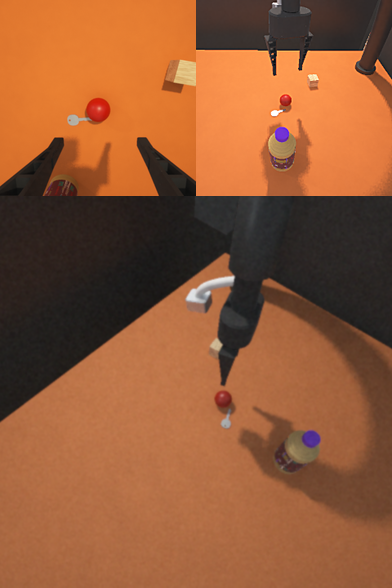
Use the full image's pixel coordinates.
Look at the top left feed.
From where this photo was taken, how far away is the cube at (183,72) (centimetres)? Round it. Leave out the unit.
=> 23
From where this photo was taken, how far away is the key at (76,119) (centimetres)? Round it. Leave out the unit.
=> 29
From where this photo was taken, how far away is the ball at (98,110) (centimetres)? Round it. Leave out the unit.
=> 25
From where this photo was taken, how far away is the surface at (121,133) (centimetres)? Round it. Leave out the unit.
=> 30
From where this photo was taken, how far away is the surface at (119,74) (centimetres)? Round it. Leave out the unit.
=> 27
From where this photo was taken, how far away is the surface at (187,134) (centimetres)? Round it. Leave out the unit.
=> 29
